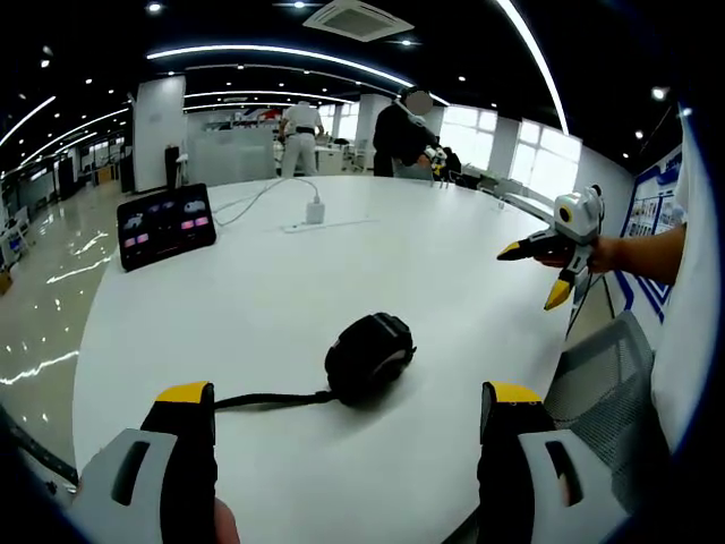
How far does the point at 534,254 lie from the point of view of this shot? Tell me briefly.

Roughly 297 mm.

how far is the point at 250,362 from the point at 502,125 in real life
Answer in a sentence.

I'd say 6277 mm.

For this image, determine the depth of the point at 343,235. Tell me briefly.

About 559 mm from the camera.

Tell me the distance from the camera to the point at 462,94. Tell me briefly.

4011 mm from the camera.

